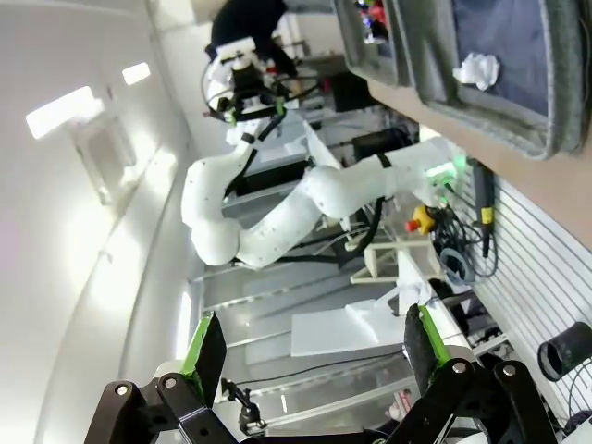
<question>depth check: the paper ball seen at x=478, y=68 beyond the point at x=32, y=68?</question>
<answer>no</answer>
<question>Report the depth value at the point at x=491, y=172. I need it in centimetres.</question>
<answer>68.1 centimetres</answer>
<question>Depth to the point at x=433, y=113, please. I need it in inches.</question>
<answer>23.8 inches</answer>
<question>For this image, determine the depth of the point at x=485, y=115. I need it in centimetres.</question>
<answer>39.7 centimetres</answer>
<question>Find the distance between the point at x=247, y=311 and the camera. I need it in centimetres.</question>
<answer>382.7 centimetres</answer>
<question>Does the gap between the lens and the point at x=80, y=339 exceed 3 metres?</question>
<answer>no</answer>
